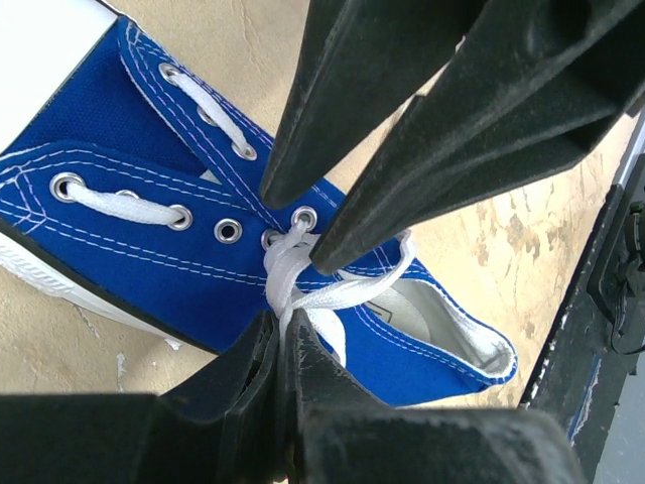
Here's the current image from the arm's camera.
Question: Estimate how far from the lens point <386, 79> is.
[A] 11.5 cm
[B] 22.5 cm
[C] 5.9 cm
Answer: A

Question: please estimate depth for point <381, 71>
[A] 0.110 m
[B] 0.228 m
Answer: A

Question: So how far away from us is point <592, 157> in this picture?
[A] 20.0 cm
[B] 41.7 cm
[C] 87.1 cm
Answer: B

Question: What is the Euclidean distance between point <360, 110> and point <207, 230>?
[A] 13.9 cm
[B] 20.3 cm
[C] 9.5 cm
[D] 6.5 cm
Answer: D

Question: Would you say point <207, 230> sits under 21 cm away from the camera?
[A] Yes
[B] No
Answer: A

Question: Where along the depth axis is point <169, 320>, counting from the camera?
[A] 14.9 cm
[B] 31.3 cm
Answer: A

